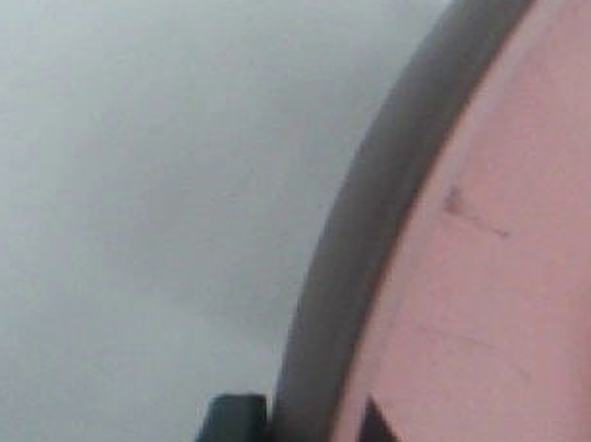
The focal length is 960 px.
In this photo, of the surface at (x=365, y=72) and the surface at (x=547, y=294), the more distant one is the surface at (x=365, y=72).
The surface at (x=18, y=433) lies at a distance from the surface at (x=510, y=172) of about 162 mm.
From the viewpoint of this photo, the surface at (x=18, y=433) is 242 mm away.
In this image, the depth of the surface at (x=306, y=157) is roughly 273 mm.
